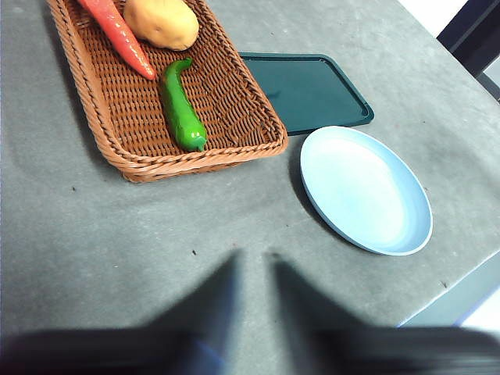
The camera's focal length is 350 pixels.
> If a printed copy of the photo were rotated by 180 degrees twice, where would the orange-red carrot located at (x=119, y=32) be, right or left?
left
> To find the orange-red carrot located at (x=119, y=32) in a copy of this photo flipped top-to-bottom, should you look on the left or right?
left
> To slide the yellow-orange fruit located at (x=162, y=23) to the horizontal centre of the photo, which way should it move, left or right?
right
